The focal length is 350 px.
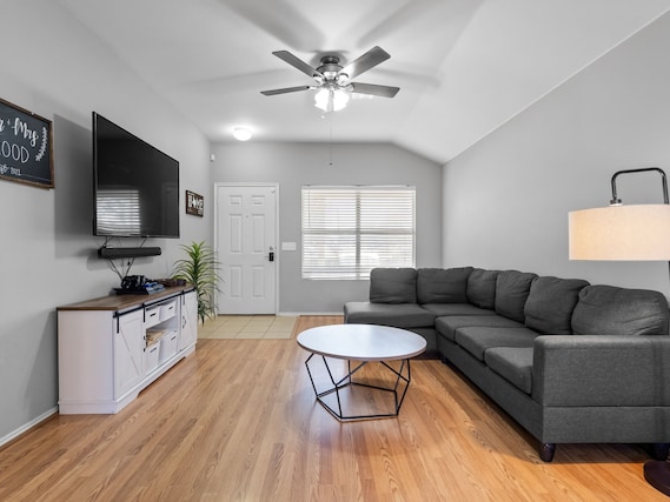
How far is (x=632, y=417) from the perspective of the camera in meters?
1.81

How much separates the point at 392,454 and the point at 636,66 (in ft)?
8.93

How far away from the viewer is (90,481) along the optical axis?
168cm

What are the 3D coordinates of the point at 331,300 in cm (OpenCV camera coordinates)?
(-6, 79, 562)

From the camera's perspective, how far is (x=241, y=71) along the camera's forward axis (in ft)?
10.9

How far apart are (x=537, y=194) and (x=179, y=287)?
3503 millimetres

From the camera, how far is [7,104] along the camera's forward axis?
6.47 ft

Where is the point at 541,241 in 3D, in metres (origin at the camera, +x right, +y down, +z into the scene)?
(1.86, -0.09, 3.20)

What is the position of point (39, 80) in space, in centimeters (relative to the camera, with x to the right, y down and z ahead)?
(-190, -110, 225)

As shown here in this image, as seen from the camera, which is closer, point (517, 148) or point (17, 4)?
point (17, 4)

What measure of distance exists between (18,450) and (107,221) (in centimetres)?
149

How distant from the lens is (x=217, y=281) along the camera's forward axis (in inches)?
217

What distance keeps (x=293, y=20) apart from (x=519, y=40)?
64.6 inches

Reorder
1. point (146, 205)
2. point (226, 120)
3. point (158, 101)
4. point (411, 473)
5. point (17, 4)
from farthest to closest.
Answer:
point (226, 120)
point (158, 101)
point (146, 205)
point (17, 4)
point (411, 473)

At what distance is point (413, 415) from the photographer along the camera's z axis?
93.0 inches

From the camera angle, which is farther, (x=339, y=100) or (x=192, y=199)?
(x=192, y=199)

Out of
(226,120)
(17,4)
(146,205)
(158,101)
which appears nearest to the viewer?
(17,4)

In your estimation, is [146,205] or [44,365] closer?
[44,365]

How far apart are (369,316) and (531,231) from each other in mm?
1739

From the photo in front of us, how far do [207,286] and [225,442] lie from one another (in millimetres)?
3466

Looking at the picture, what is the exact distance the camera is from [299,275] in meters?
5.60

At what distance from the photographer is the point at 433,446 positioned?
6.56ft

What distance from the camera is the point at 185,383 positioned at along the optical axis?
2888mm
